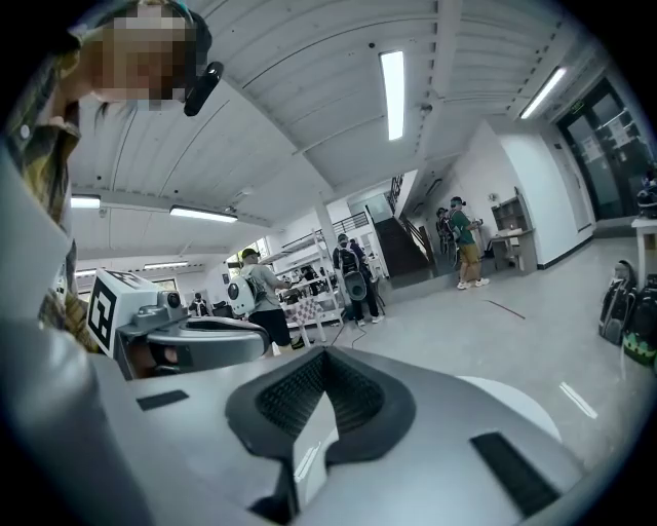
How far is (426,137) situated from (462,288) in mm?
2736

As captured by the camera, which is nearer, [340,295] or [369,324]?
[369,324]

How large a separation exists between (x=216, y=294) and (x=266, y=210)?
353.0 centimetres

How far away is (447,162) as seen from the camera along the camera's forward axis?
2.903 m

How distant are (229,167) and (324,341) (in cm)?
295.5

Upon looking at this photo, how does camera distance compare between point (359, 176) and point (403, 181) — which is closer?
point (359, 176)

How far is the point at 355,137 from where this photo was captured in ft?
6.152

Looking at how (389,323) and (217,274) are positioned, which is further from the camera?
(217,274)

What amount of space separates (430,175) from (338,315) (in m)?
4.453

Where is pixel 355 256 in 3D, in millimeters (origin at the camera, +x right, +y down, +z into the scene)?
(417, -198, 2350)

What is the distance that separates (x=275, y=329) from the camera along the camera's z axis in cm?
165.8

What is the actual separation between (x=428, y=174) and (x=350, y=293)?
391.3 cm

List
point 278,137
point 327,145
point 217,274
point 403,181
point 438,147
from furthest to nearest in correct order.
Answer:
1. point 217,274
2. point 403,181
3. point 438,147
4. point 327,145
5. point 278,137

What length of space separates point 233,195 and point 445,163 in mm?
4868

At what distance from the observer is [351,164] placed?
256.5 centimetres

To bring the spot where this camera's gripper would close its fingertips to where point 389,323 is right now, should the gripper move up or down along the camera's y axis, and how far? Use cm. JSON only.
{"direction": "down", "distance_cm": 80.5}

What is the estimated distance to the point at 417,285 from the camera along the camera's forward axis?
2.956m

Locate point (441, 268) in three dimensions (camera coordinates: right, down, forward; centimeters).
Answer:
(278.3, -1.5, 331.4)

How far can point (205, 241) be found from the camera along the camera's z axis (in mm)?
3384

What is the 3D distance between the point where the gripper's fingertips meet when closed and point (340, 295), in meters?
3.399

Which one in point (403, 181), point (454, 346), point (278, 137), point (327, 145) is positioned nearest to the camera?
point (454, 346)

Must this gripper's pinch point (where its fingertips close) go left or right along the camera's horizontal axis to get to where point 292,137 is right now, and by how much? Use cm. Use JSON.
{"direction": "left", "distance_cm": 45.7}

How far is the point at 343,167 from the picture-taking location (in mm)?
2602

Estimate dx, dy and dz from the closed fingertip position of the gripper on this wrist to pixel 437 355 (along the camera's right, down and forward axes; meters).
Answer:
(1.041, 0.768, 1.068)

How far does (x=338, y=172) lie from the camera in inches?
105.60

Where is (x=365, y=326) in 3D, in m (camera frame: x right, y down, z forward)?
(0.635, 0.968, 2.509)

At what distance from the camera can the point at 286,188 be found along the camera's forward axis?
8.927 feet
